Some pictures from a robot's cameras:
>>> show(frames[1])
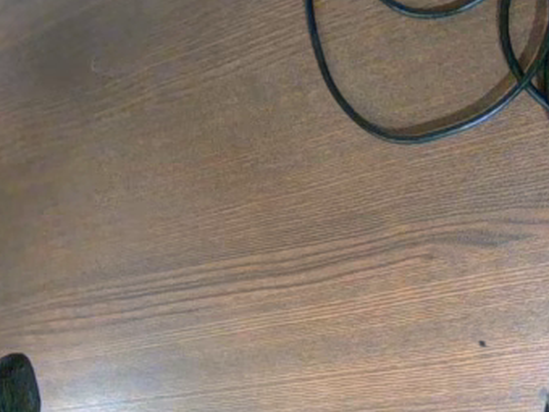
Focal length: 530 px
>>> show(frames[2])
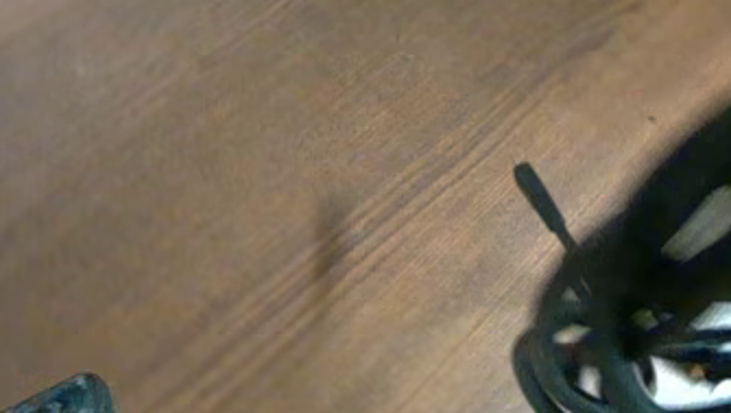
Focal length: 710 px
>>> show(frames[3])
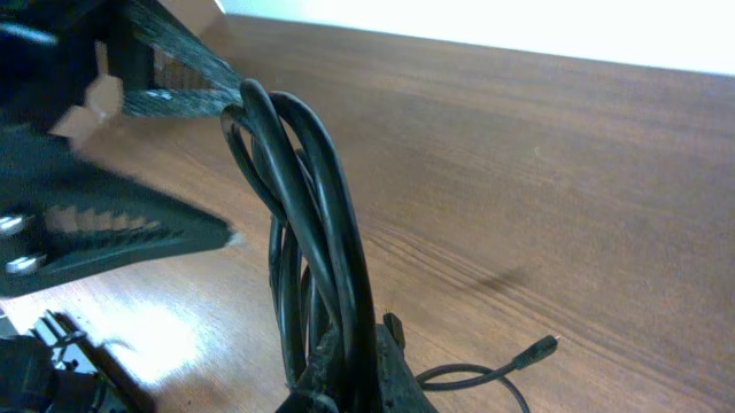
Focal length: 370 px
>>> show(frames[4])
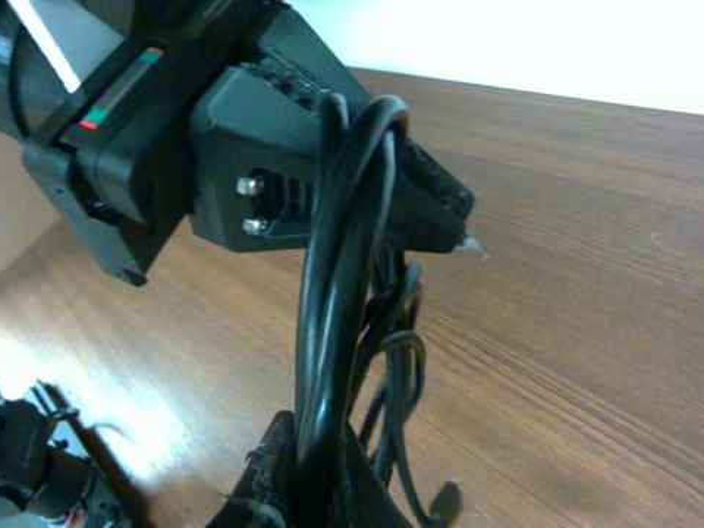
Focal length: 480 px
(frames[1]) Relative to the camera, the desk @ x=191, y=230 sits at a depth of 43.5 cm.
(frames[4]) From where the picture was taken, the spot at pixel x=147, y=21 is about 13.1 cm away.
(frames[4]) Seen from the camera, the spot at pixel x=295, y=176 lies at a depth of 12.5 cm.
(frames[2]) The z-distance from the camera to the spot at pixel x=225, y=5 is 50.3 cm.
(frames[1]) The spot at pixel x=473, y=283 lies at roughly 35.6 cm from the camera.
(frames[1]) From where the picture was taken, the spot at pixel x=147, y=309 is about 45.3 cm away.
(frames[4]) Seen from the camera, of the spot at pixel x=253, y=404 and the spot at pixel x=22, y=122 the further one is the spot at pixel x=253, y=404.
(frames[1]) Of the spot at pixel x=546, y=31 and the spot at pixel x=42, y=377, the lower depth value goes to the spot at pixel x=546, y=31.
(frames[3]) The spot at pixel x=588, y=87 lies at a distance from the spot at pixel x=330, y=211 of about 59.0 cm.
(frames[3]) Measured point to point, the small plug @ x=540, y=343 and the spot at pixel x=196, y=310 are 44.1 cm apart.
